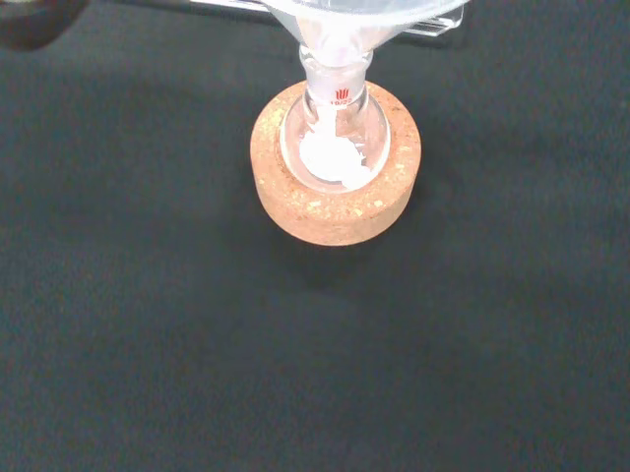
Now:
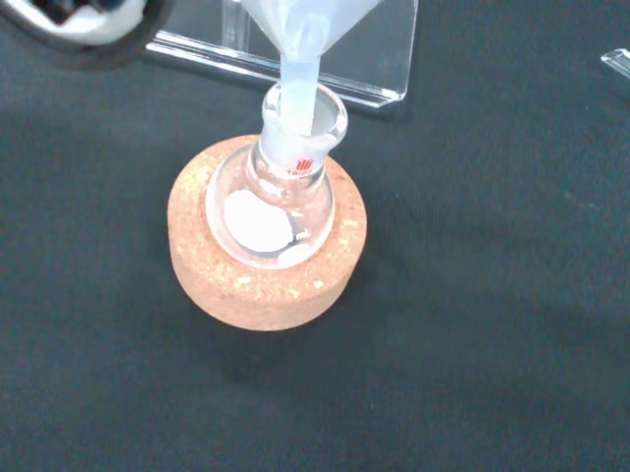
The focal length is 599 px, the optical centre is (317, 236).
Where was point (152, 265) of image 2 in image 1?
[242, 197]
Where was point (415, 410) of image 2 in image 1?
[470, 306]
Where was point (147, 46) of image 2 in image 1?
[223, 4]
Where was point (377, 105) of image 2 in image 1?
[435, 34]
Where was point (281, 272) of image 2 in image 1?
[346, 195]
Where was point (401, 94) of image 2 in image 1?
[457, 21]
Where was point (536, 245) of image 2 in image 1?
[590, 155]
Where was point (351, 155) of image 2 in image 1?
[408, 86]
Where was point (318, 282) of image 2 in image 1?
[378, 202]
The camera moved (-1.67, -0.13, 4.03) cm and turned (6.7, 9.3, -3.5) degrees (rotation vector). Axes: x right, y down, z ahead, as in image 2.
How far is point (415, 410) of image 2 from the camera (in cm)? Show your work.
In image 1: (470, 306)
Lens distortion: small
Without the rotation = (470, 306) rotated by (-6.7, -9.3, 3.5) degrees = (365, 382)
Disparity in x = 365 - 415 = -50 px
Pixels from centre = 365 - 317 = 48 px
Depth = (focal length * move right - pixels from centre * move ahead) / disparity = (599 * (-1.67) - 48 * 4.03) / (-50) = (-1000.33 - 193.44) / (-50) = -1193.77 / (-50) = 23.9 cm
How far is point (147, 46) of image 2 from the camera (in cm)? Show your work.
In image 1: (223, 4)
Lens distortion: small
Without the rotation = (223, 4) rotated by (-6.7, -9.3, 3.5) degrees = (138, 66)
Disparity in y = 66 - 46 = 20 px
Pixels from centre = 66 - 236 = -170 px
Depth = (focal length * move down - pixels from centre * move ahead) / disparity = (599 * (-0.13) - (-170) * 4.03) / 20 = (-77.87 - (-685.1)) / 20 = 607.23 / 20 = 30.4 cm
